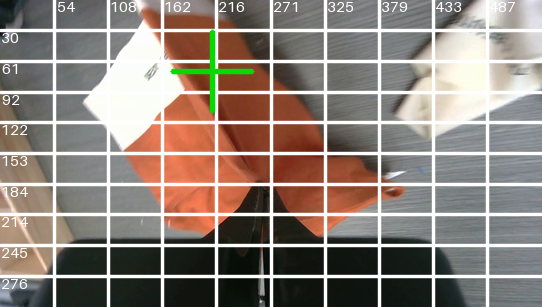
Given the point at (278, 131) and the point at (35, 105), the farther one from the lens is the point at (35, 105).
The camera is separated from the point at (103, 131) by thirty-three centimetres.
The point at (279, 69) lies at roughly twenty-four centimetres from the camera.
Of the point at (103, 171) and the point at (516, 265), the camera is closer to the point at (516, 265).
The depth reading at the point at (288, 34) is twenty-three centimetres.
